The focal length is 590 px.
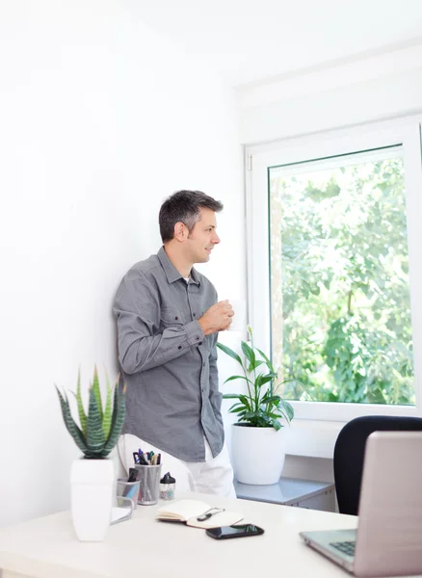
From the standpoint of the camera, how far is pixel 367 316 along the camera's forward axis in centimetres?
306

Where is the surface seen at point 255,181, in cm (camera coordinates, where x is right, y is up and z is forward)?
(26, 62, 337)

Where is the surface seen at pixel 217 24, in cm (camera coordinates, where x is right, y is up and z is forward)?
(3, 122, 269)

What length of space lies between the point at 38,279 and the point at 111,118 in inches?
31.1

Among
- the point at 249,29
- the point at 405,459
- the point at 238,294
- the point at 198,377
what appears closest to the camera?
the point at 405,459

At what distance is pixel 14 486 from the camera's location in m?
1.80

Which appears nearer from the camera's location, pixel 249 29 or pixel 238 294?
pixel 249 29

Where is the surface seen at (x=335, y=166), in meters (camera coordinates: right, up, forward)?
(0.68, 0.67, 3.20)

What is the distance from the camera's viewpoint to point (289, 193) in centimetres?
335

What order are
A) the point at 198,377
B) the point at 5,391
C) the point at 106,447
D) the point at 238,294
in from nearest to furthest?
the point at 106,447 → the point at 5,391 → the point at 198,377 → the point at 238,294

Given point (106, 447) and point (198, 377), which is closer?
point (106, 447)

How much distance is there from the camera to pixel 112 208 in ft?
7.57

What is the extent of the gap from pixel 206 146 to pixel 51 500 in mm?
1877

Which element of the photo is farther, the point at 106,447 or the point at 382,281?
the point at 382,281

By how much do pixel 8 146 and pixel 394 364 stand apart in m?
2.08

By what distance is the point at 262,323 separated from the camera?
10.7 feet

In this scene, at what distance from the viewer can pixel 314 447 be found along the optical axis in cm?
293

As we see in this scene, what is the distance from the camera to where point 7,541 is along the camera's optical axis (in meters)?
1.37

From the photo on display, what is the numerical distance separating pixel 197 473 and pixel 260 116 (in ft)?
6.64

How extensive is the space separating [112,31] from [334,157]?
4.47 feet

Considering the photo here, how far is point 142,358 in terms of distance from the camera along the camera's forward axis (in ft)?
6.75

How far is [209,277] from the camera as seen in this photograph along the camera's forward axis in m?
2.92

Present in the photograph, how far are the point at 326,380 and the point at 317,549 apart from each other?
6.29ft
